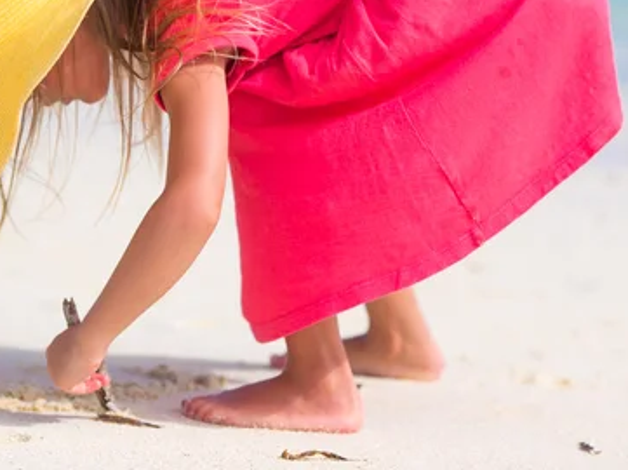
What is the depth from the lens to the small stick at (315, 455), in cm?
306.8
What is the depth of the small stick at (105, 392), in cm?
315.3
